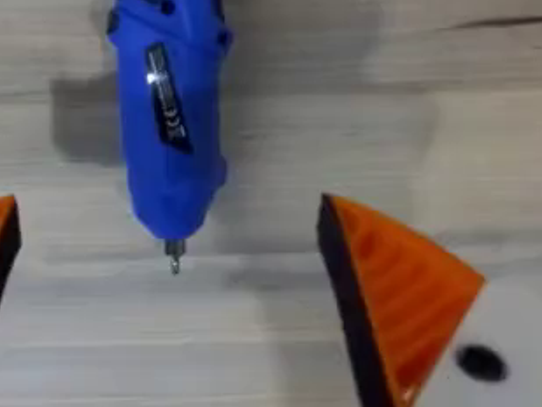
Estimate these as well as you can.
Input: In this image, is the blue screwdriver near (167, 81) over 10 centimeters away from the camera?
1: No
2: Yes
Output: 2: Yes
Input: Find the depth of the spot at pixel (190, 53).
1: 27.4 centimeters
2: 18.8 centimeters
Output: 1: 27.4 centimeters
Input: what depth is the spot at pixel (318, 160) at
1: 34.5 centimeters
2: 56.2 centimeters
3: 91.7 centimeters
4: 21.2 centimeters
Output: 1: 34.5 centimeters
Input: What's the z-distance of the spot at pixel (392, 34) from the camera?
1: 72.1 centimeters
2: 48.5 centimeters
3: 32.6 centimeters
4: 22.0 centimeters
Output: 3: 32.6 centimeters
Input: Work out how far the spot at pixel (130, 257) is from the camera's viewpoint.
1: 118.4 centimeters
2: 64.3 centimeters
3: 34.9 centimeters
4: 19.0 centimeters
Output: 3: 34.9 centimeters
